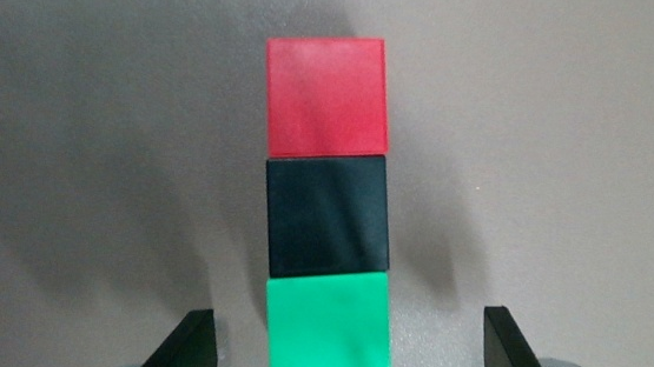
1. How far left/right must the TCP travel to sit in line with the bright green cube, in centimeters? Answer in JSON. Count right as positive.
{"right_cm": -0.4}
